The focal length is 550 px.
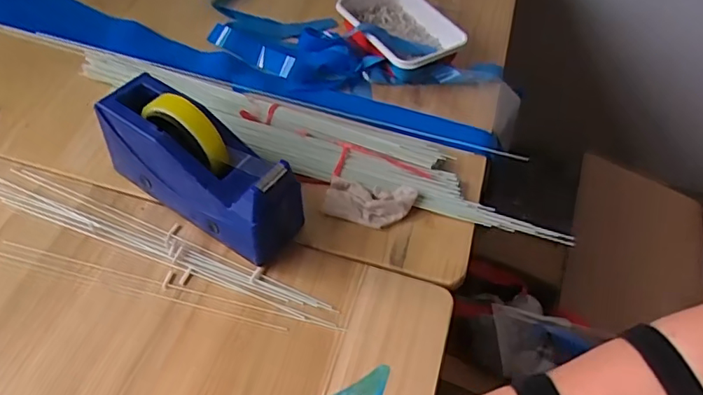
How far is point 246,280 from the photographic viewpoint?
0.514 m

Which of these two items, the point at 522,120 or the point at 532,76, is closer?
the point at 532,76

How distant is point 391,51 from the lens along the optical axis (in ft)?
2.246

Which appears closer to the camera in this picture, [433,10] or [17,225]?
[17,225]

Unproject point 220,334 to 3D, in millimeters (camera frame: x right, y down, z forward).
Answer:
(-114, 120, 483)

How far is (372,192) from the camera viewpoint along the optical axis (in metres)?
0.580

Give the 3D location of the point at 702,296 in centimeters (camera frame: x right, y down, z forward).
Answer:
(63.7, 18.0, 100.3)

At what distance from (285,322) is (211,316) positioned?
66 millimetres

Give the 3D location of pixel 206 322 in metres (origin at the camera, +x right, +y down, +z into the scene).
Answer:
(-0.128, 0.111, 0.488)

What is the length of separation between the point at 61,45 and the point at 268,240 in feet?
1.373

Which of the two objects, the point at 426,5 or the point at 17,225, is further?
the point at 426,5

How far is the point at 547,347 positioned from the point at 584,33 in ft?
2.790

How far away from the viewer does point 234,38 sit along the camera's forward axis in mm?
713

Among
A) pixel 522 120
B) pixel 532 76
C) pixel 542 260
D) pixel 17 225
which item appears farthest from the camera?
pixel 522 120

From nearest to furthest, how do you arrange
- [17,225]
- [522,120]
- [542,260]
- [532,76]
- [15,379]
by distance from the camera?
[15,379], [17,225], [542,260], [532,76], [522,120]

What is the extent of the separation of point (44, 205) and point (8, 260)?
0.211 ft

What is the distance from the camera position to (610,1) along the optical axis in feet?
3.755

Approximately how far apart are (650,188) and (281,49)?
2.166ft

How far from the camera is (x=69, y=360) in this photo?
1.519 ft

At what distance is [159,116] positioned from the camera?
500 mm

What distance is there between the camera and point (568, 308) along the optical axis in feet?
3.714

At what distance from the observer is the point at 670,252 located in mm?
995

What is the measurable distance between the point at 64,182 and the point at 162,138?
155 mm
